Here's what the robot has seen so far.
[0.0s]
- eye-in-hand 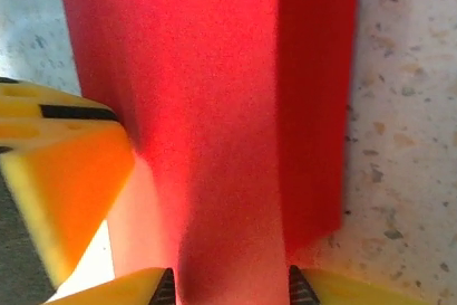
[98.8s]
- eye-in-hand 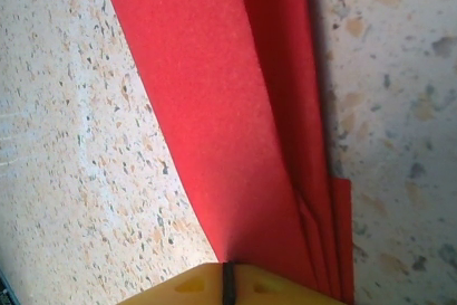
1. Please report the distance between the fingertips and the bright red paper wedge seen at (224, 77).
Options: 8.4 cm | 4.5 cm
4.5 cm
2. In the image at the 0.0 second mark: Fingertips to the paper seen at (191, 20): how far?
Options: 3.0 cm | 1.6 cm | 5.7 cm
5.7 cm
